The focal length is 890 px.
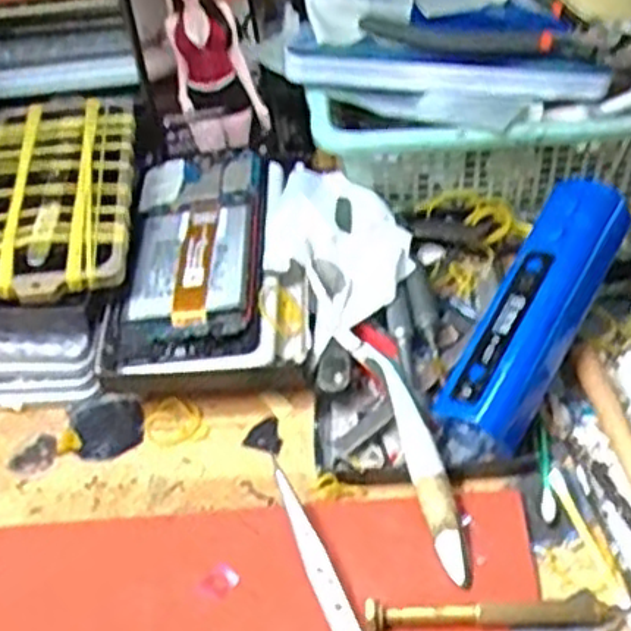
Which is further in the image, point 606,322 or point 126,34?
point 126,34

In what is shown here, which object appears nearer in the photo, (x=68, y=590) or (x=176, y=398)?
(x=68, y=590)

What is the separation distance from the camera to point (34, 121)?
0.49 metres

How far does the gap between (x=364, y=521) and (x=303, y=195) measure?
0.19 metres

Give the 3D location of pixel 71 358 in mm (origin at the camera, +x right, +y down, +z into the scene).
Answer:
(-117, 21, 428)

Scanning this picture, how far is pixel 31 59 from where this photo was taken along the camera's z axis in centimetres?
49.6

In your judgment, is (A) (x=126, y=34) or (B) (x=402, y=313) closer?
(B) (x=402, y=313)

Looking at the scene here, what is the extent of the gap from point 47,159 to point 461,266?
0.22 metres

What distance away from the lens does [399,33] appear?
1.567 ft

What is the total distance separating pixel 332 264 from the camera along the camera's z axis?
1.418 feet

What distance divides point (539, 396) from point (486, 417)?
1.16 inches

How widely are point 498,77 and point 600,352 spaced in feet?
0.53

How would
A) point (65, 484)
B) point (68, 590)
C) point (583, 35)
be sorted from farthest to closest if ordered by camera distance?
point (583, 35) → point (65, 484) → point (68, 590)

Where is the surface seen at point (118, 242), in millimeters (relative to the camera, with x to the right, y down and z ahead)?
(-96, -35, 435)

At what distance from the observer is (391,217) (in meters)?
0.47

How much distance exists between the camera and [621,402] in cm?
40.3

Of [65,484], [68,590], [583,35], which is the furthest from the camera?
[583,35]

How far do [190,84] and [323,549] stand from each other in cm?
27.2

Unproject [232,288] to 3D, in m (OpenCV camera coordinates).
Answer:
(-0.040, -0.013, 0.428)

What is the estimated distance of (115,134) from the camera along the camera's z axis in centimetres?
48.1

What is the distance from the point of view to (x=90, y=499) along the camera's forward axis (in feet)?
1.33

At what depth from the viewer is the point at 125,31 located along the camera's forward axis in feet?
1.60

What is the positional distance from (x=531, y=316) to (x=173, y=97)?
0.799 feet
